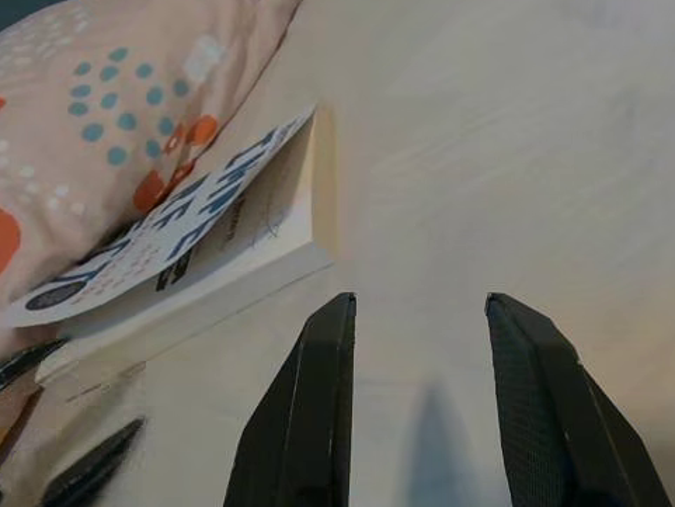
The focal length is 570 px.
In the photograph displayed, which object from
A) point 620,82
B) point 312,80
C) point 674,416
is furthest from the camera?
point 312,80

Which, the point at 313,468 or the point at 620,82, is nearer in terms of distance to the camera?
the point at 313,468

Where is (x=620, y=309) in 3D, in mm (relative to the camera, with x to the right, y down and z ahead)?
(77, 15, 150)

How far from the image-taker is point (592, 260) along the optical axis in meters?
0.17

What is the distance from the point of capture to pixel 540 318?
9.6 centimetres

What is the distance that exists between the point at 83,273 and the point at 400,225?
0.22 metres

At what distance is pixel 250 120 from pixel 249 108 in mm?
24

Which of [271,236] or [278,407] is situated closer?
[278,407]

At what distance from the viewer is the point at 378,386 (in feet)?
0.62

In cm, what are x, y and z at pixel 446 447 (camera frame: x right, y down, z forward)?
(3.1, 5.4, 15.9)

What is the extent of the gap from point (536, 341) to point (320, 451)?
3.8 cm

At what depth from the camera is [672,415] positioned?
12.6cm

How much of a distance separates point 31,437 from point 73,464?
0.08m

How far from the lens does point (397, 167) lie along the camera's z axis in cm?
26.4

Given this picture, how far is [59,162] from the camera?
0.40 meters

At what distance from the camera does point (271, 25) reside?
508 millimetres

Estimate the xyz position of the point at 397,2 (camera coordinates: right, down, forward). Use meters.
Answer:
(0.042, -0.175, 0.388)

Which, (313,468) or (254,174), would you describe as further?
(254,174)

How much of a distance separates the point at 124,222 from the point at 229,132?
0.11 metres

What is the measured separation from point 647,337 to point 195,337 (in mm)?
214

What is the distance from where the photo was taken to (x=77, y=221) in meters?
0.39

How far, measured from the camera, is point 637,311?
0.480 feet

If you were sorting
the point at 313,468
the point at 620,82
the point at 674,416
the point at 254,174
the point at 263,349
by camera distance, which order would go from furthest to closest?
the point at 254,174
the point at 263,349
the point at 620,82
the point at 674,416
the point at 313,468
